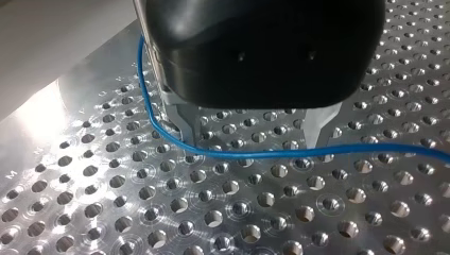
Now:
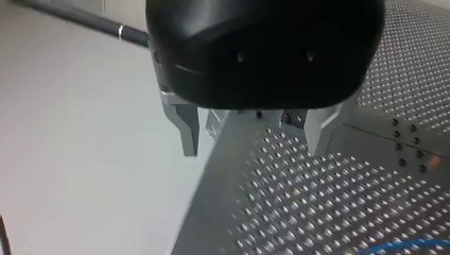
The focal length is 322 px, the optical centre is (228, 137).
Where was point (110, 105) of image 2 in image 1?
out of view
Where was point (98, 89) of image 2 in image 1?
out of view
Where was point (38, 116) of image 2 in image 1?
out of view
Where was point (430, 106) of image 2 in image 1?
out of view
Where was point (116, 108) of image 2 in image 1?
out of view
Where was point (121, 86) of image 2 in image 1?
out of view
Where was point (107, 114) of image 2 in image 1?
out of view
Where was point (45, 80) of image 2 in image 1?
out of view
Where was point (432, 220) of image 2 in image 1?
out of view
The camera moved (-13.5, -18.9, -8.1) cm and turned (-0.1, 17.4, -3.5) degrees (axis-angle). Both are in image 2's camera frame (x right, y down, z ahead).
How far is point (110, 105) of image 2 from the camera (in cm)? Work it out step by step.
Same point in image 1: out of view, so can't triangulate
Depth by eye ≈ 46.6 cm
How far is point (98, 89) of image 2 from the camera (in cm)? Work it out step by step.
Same point in image 1: out of view, so can't triangulate
Depth by eye ≈ 48.9 cm
